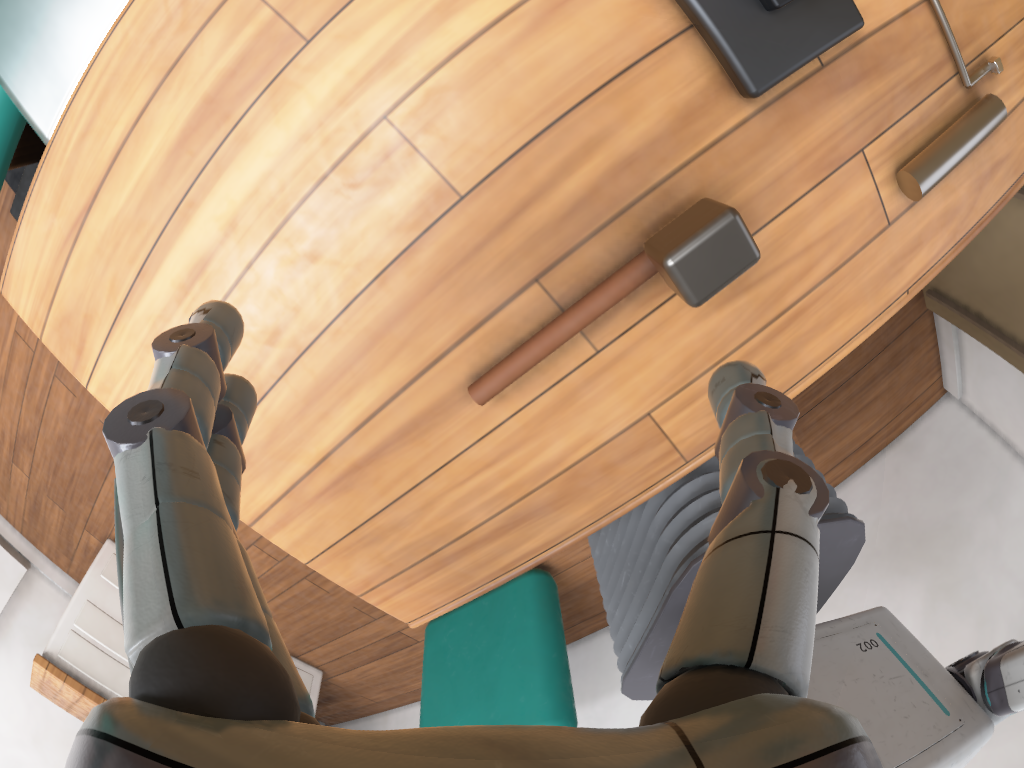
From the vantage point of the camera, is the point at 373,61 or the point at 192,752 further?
the point at 373,61

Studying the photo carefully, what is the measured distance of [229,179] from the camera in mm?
323

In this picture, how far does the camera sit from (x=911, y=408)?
149.7cm

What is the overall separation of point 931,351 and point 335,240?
204.6 cm

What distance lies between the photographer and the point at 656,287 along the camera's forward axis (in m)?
0.397

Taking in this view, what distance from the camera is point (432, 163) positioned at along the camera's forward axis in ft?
1.100

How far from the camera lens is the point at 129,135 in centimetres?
28.7

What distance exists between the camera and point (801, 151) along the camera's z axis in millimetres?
335

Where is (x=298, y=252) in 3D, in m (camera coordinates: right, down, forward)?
(-0.178, -0.110, 0.362)

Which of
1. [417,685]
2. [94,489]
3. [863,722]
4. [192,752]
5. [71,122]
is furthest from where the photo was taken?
[417,685]

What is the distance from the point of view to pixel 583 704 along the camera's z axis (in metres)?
1.778

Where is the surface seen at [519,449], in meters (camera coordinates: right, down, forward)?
(0.007, 0.065, 0.476)

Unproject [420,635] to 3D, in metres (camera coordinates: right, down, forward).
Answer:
(-0.422, 1.161, 1.975)

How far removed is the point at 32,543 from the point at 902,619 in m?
4.214

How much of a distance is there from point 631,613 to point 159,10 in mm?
936

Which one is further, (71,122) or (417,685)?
(417,685)

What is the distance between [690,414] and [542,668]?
121.7cm

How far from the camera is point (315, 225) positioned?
1.154ft

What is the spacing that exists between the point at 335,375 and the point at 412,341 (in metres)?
0.083

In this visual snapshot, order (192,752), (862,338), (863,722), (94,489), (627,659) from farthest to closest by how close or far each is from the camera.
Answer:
(94,489) > (627,659) > (862,338) > (863,722) > (192,752)

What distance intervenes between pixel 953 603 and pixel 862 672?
132.4cm

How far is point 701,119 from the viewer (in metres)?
0.324

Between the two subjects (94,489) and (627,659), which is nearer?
(627,659)
